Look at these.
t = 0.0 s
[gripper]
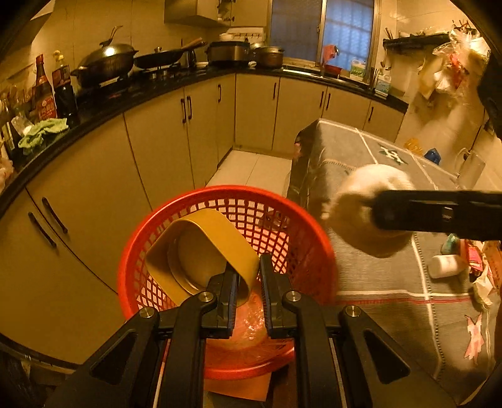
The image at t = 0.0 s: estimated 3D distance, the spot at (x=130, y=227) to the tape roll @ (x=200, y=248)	68 cm
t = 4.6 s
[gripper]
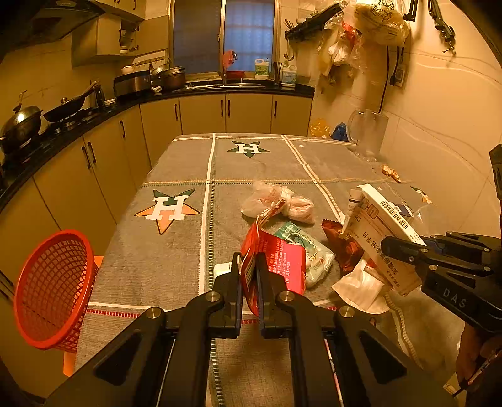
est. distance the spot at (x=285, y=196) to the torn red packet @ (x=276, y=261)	13 cm
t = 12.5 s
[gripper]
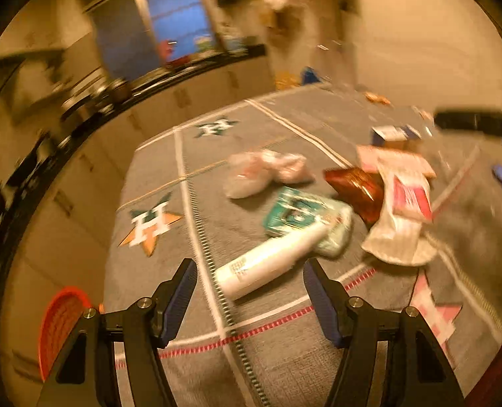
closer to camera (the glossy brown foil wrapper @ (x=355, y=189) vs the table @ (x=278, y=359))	the table
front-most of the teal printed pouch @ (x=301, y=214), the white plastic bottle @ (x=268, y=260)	the white plastic bottle
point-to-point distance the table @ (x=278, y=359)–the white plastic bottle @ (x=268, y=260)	8 cm
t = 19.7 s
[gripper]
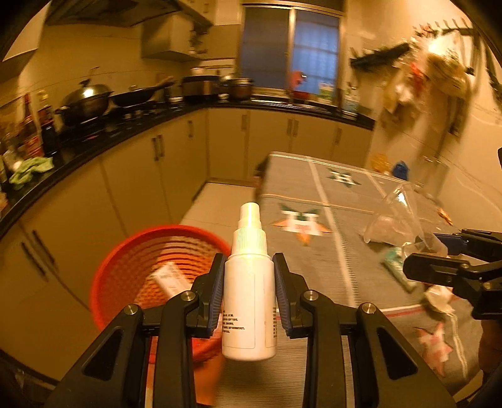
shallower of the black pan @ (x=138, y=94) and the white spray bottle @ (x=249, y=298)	the white spray bottle
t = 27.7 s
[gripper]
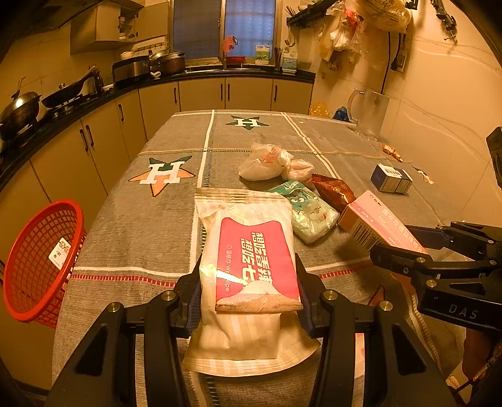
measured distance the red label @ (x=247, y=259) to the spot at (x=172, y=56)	194 cm
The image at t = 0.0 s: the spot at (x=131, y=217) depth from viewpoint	65 cm
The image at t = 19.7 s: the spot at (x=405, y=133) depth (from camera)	85 cm
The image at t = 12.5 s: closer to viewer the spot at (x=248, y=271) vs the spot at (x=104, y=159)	the spot at (x=248, y=271)
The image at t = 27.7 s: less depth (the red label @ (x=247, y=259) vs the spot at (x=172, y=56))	the red label @ (x=247, y=259)
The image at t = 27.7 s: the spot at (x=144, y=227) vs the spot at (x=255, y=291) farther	the spot at (x=144, y=227)
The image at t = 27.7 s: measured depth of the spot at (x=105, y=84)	109 cm
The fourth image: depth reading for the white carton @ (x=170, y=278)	28 cm
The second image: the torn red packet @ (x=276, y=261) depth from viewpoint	14 cm
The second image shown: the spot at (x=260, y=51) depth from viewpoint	154 cm
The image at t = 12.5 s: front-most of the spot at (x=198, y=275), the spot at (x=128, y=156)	the spot at (x=198, y=275)
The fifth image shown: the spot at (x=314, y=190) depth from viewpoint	26 cm
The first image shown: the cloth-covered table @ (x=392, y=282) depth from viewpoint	15 cm
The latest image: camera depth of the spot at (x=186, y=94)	126 cm
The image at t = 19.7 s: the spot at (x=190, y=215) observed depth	145 cm
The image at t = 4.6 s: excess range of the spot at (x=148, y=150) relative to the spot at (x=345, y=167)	107 cm
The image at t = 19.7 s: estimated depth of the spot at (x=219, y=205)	157 cm
